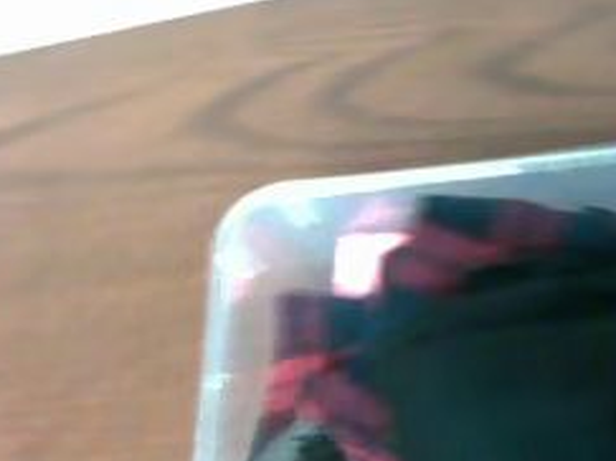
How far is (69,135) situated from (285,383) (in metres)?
0.313

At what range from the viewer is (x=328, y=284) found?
1.296ft

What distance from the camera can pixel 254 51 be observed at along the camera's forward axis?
0.591 metres

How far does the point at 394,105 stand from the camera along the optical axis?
537mm

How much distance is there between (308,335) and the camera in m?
0.375

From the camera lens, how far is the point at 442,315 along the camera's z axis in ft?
1.071

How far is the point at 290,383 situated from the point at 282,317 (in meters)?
0.036

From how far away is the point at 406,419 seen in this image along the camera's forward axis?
1.024 ft

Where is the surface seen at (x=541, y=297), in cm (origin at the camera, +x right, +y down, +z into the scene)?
(9.2, 2.7, 31.9)

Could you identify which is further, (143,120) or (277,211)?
(143,120)

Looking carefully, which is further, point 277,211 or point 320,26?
point 320,26

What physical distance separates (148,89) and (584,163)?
358mm

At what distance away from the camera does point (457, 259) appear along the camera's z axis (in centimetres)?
33.9

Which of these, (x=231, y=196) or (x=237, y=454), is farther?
(x=231, y=196)

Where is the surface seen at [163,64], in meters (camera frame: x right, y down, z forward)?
(-0.098, -0.118, 0.611)

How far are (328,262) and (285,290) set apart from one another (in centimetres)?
2.4

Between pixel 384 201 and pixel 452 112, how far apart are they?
17.5 cm

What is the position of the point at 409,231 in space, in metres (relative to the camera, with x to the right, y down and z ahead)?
(0.044, 0.001, 0.359)

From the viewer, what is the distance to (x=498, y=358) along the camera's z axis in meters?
0.309

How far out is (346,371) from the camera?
342mm

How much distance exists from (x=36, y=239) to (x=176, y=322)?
12.1 centimetres
